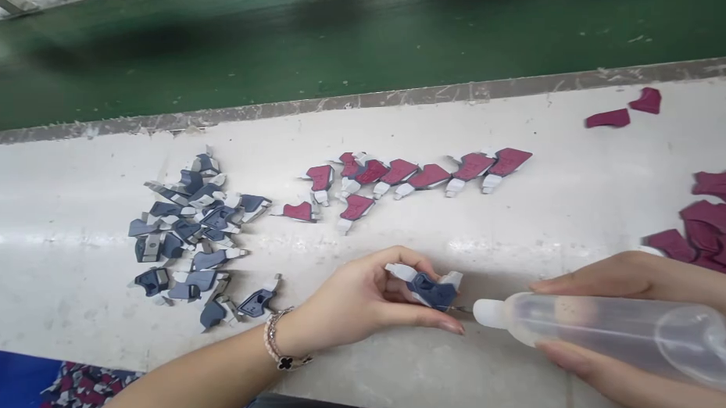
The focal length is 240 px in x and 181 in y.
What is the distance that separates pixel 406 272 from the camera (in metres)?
0.186

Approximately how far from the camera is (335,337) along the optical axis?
0.170m

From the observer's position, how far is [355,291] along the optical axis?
18.0 centimetres

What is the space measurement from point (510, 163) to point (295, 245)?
9.44 inches

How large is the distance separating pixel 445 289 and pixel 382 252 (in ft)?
0.195

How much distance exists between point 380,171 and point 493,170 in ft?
0.351

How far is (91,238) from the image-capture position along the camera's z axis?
0.976ft

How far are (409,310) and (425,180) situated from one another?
0.157 metres

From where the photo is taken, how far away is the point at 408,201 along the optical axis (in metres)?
0.265

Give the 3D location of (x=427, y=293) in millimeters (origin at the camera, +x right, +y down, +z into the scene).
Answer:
(49, 92, 189)

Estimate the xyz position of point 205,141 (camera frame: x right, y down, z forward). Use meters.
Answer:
(-0.215, -0.112, 0.319)

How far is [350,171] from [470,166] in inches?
4.62

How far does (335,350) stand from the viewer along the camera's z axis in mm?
222

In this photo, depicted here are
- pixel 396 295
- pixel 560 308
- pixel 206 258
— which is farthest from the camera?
pixel 206 258

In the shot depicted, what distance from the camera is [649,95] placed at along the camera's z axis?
271mm

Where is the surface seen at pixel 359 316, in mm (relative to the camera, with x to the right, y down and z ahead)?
(-3, 109, 173)

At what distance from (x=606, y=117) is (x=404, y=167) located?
0.657ft

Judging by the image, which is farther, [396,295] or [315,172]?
[315,172]

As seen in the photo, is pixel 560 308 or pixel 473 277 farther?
pixel 473 277

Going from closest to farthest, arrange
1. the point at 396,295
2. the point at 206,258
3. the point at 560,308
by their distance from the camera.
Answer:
the point at 560,308 < the point at 396,295 < the point at 206,258

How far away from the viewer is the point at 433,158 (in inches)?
10.85

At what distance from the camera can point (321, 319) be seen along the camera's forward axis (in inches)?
6.79
